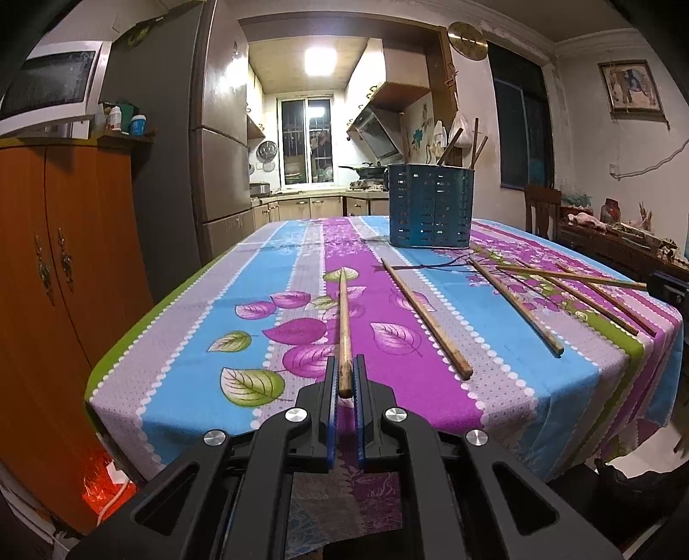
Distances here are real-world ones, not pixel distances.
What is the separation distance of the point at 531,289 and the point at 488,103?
191.2cm

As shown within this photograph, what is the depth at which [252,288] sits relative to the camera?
29.4 cm

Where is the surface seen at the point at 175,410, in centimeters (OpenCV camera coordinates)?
(-9.9, 6.9, 12.2)

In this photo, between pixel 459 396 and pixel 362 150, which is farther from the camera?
pixel 362 150

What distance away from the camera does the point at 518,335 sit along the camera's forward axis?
179 mm

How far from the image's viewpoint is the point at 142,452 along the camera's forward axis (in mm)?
111

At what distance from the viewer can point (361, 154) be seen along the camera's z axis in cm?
334.1

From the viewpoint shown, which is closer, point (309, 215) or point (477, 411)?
point (477, 411)

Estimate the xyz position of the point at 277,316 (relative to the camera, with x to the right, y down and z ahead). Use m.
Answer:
(-0.058, 0.021, 0.229)

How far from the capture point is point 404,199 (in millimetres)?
409

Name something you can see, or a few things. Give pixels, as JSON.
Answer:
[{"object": "wall", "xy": [631, 86]}]

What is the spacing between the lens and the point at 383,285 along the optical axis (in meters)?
0.28

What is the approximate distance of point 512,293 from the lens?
255 millimetres

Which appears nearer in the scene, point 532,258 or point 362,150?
point 532,258

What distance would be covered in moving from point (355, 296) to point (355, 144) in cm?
368.6

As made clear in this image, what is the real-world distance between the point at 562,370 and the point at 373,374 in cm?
13.7

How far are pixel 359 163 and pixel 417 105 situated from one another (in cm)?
162.2

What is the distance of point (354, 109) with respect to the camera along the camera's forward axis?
98.22 inches
